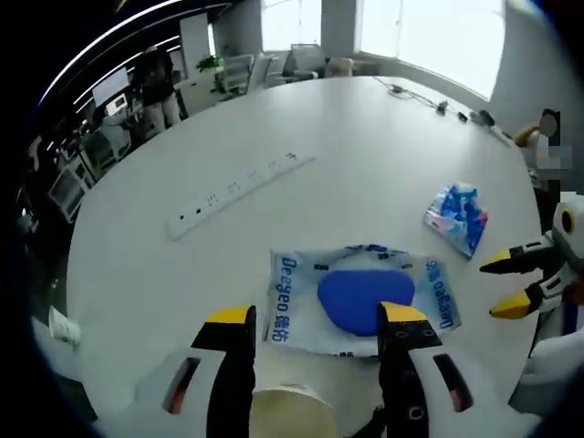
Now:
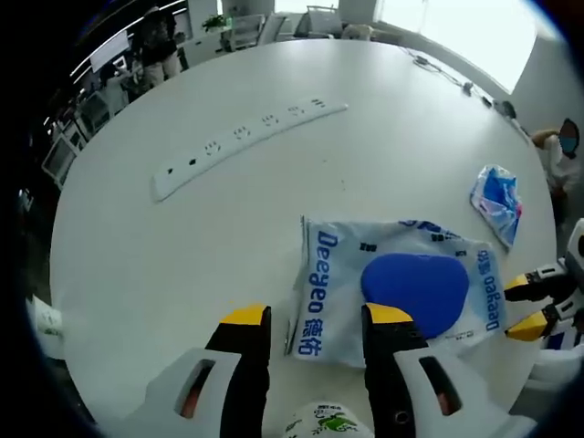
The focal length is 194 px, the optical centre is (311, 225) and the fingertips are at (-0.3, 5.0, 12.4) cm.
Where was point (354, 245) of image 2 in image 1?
[310, 266]
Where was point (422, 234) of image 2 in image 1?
[370, 254]
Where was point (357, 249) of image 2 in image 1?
[312, 269]
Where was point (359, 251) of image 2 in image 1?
[314, 270]
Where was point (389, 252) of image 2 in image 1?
[339, 269]
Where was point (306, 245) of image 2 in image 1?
[273, 266]
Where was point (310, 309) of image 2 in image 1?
[278, 308]
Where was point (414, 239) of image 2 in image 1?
[363, 258]
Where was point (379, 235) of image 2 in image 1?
[330, 258]
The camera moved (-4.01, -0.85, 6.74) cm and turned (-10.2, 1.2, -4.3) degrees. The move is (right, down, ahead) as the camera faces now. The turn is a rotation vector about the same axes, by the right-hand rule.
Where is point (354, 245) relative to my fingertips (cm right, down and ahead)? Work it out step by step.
Match in image 1: (310, 266)
Lens distortion: small
With the camera's turn undone = (310, 266) rotated by (10.2, -1.2, 4.3) degrees = (304, 231)
Disparity in x = 304 - 354 = -50 px
Pixels from centre = 304 - 311 = -7 px
Depth = (focal length * move right - pixels from centre * move ahead) / disparity = (194 * (-4.01) - (-7) * 6.74) / (-50) = (-777.94 - (-47.18)) / (-50) = -730.76 / (-50) = 14.6 cm
Right of the camera = (x - centre x) * depth / focal length = (354 - 311) * 14.6 / 194 = 3.2 cm
Down from the camera = (y - centre y) * depth / focal length = (245 - 225) * 14.6 / 194 = 1.5 cm
Offset = (right, down, depth) - fingertips = (3.2, 1.5, 14.6) - (-0.3, 5.0, 12.4) = (3.5, -3.5, 2.2) cm
Between the fingers? no
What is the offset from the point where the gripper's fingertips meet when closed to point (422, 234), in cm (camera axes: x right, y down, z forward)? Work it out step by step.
Match in image 1: (370, 254)
Lens distortion: too large to triangulate
Depth: about 16.2 cm
Right of the camera: about 10.6 cm
Down from the camera: about 0.9 cm
Offset = (right, down, depth) - fingertips = (10.6, 0.9, 16.2) - (-0.3, 5.0, 12.4) = (10.9, -4.1, 3.8) cm
Between the fingers? no
